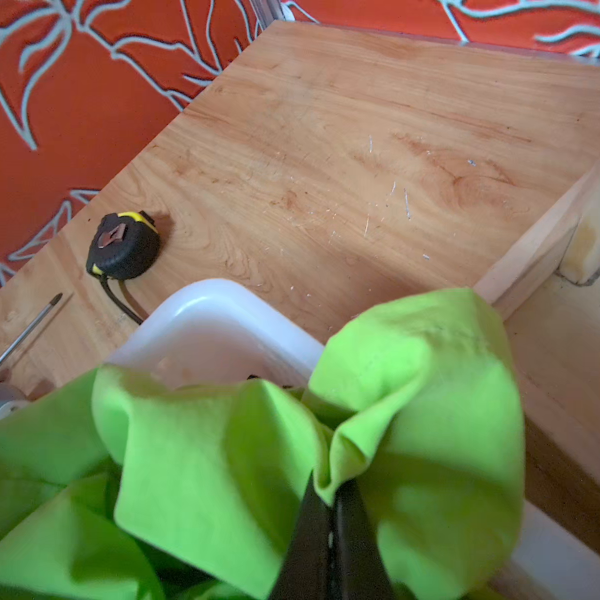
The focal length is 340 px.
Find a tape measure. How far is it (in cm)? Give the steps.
Pixel: (123, 244)
Edge pixels: (88, 253), (147, 269)
Apparent size = sqrt((147 - 88)^2 + (269 - 253)^2) = 61 px
Physical size: about 6.2 cm
Depth = focal length * physical size / apparent size = 340 * 6.2 / 61 = 34.6 cm
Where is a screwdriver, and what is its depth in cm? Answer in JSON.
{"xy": [24, 333], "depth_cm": 37.9}
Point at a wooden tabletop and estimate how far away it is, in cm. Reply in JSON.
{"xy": [356, 155], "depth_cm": 34.0}
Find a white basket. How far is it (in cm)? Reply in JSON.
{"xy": [220, 311], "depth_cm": 17.6}
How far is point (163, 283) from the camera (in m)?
0.347
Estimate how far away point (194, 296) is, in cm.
17.7
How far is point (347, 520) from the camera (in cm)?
7.2
